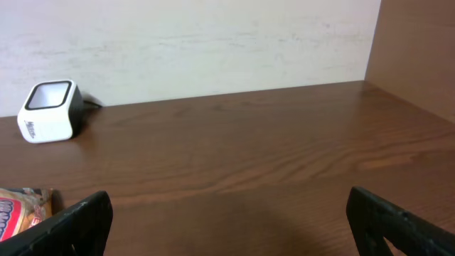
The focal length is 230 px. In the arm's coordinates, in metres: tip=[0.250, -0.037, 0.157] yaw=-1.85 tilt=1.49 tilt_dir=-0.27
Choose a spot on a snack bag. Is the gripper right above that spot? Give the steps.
Snack bag: at (25, 207)
Where the gripper would land: below the image
Offset right in the image ≈ -0.224 m
Offset up in the image ≈ 0.107 m
Image right, in the arm's axes = (cos(yaw), sin(yaw)) = (cos(-1.85), sin(-1.85)) = (-0.276, -0.961)
Image up, in the arm's axes = (-sin(yaw), cos(yaw)) = (0.961, -0.276)
Move = offset right × image right + offset up × image up = -0.224 × (-0.276, -0.961) + 0.107 × (0.961, -0.276) = (0.165, 0.186) m
New position = tip + move = (0.250, -0.037) + (0.165, 0.186) = (0.415, 0.149) m
Length of the move = √(0.165² + 0.186²) = 0.249 m
Lined up (within 0.02 m)? 0.249 ≥ 0.02, so no
